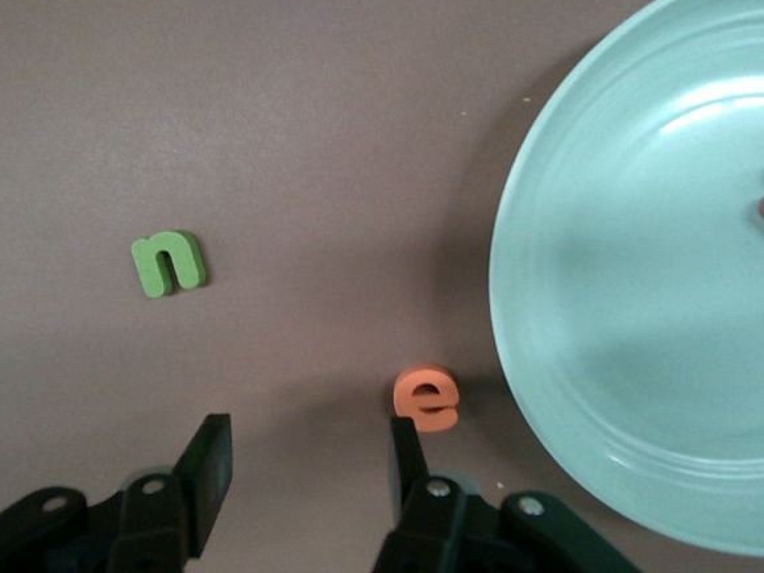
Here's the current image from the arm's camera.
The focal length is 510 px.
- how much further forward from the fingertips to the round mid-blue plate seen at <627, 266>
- Around 2.9 cm forward.
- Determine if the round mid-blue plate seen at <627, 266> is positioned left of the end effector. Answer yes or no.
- No
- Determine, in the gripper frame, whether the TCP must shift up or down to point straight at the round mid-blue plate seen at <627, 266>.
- Move the gripper up.
